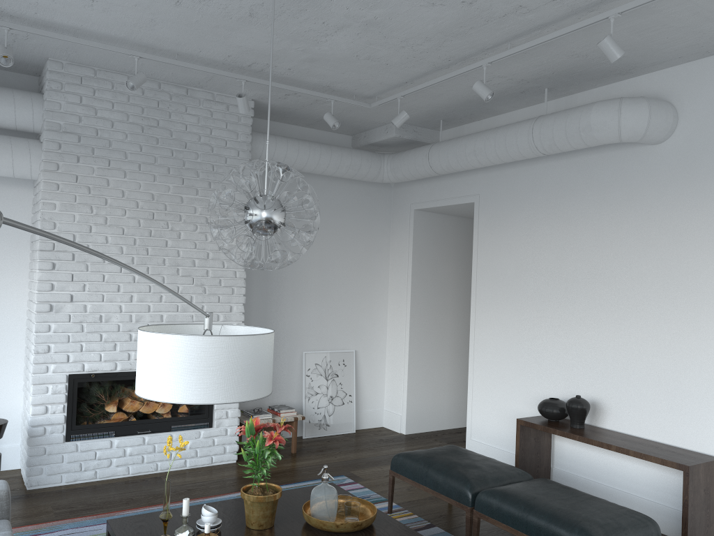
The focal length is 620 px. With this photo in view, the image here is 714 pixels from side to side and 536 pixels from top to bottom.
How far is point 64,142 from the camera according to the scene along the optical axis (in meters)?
4.70

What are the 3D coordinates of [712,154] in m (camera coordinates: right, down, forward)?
(2.34, -0.75, 4.07)

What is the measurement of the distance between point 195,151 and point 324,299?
2.15 metres

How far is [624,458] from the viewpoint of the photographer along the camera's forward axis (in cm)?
450

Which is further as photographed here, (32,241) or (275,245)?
(32,241)

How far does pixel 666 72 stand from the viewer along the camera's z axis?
4356mm

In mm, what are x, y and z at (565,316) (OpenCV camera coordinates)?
(1685, 391, 4990)

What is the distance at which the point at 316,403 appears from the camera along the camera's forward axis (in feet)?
21.2

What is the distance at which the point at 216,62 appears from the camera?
181 inches

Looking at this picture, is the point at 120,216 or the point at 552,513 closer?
the point at 552,513

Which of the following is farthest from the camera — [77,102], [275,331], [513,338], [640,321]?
[275,331]

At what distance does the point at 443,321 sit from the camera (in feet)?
22.9

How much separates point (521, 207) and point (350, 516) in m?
3.27

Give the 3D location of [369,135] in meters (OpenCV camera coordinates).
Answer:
(0.13, -1.39, 6.49)

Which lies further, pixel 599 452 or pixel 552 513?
pixel 599 452

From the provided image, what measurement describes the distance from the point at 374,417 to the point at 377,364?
1.92 feet

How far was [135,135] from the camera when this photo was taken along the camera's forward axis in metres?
4.97

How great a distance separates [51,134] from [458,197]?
3645 mm

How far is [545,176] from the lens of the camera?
523 cm

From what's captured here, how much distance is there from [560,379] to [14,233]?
4.59 meters

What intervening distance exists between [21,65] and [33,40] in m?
0.68

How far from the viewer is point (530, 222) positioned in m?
5.34

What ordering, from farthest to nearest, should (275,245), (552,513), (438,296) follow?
(438,296) → (552,513) → (275,245)
